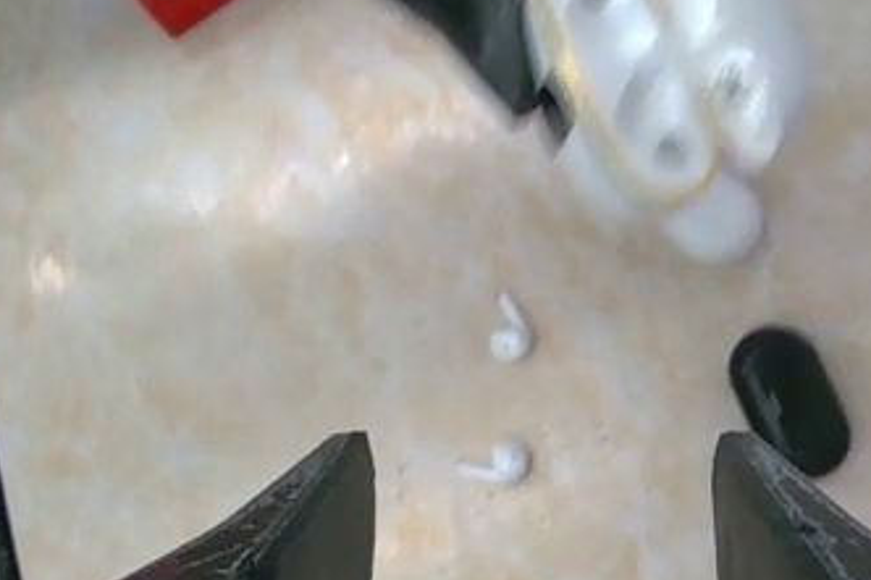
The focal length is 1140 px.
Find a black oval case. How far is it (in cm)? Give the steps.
Location: (790, 400)
Edge pixels: (756, 328), (823, 476)
Size in pixels = √((823 − 756)² + (476 − 328)²) = 162 px
Physical size ≈ 6.7 cm
Distance = focal length × physical size / size in pixels = 1140 × 6.7 / 162 = 47.1 cm
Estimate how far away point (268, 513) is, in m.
0.11
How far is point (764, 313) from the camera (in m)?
0.50
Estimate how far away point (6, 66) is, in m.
0.56
